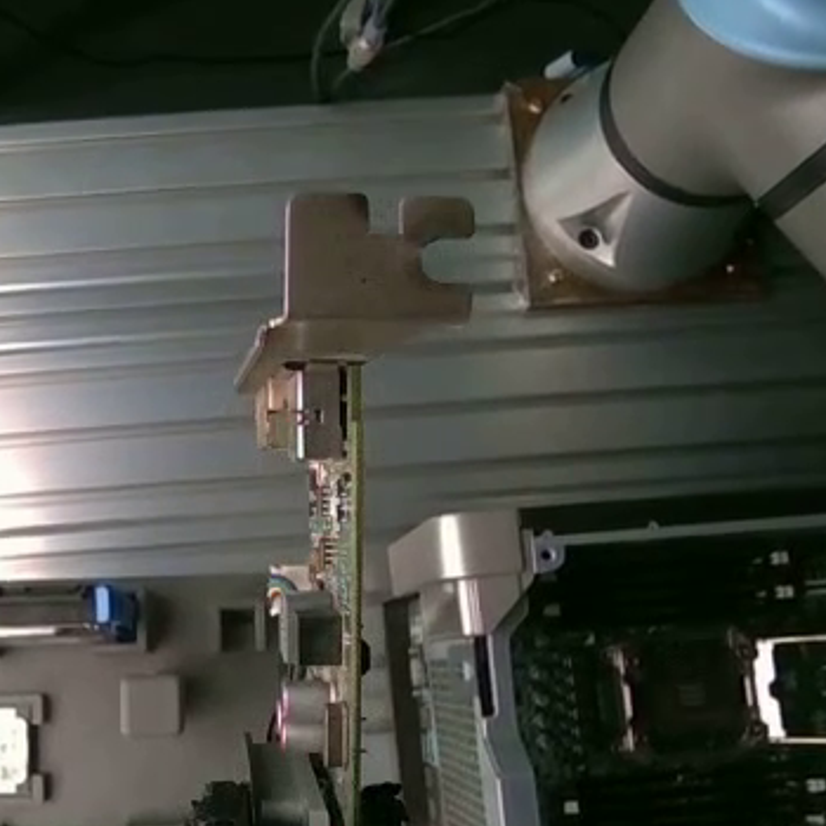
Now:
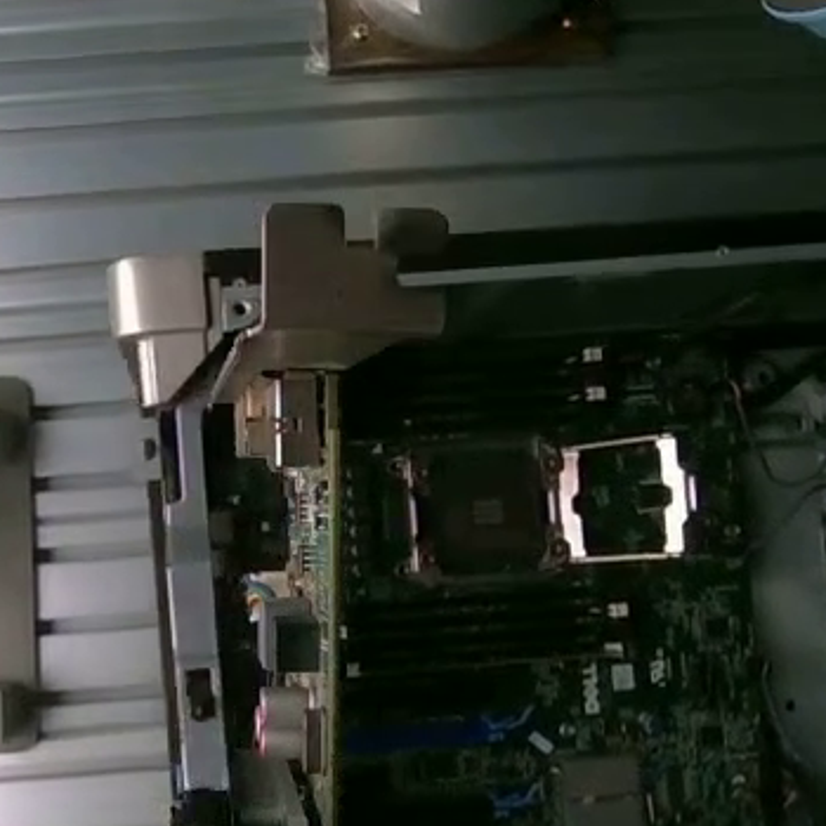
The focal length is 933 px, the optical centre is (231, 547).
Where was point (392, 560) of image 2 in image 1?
[609, 739]
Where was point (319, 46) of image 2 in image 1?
[520, 286]
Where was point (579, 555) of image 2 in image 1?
[778, 736]
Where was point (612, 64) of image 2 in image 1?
[769, 301]
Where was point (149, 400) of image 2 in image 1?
[470, 629]
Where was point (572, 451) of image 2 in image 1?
[767, 644]
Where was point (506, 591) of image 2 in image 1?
[711, 766]
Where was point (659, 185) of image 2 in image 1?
[816, 403]
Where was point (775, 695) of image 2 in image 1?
out of view
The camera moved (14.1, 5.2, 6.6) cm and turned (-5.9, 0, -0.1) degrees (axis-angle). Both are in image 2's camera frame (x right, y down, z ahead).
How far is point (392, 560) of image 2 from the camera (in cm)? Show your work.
In image 1: (609, 739)
Lens distortion: small
With the camera's turn undone = (609, 739) rotated by (5.9, 0, 0.1) degrees = (603, 641)
Disparity in x = 603 - 392 = 211 px
Pixels from centre = 603 - 231 = 372 px
Depth = (focal length * move right - pixels from centre * move ahead) / disparity = (933 * 14.1 - 372 * 6.6) / 211 = (13155.3 - 2455.2) / 211 = 10700.1 / 211 = 50.7 cm
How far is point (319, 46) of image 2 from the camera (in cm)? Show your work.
In image 1: (520, 286)
Lens distortion: small
With the camera's turn undone = (520, 286) rotated by (5.9, 0, 0.1) degrees = (531, 179)
Disparity in x = 531 - 319 = 212 px
Pixels from centre = 531 - 231 = 300 px
Depth = (focal length * move right - pixels from centre * move ahead) / disparity = (933 * 14.1 - 300 * 6.6) / 212 = (13155.3 - 1980) / 212 = 11175.3 / 212 = 52.7 cm
